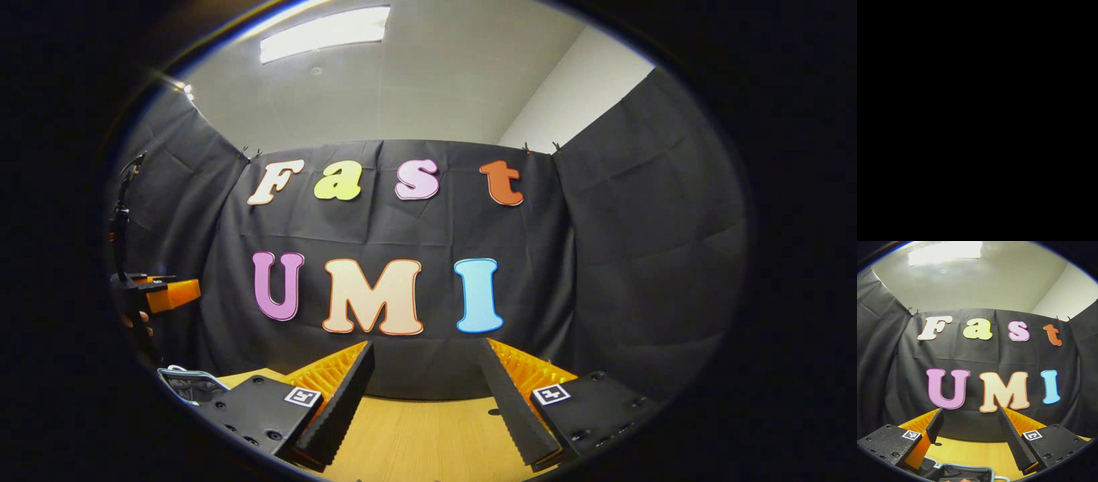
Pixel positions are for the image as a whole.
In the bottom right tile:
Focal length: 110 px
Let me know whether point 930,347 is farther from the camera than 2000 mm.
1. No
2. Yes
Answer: 1
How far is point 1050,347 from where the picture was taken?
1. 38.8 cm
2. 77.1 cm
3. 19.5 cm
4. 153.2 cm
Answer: 2
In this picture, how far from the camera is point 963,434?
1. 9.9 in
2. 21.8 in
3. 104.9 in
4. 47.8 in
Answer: 2
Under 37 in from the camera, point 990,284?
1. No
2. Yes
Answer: 1
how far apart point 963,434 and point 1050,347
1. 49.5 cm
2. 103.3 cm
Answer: 2
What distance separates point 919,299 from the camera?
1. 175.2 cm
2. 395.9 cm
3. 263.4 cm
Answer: 1
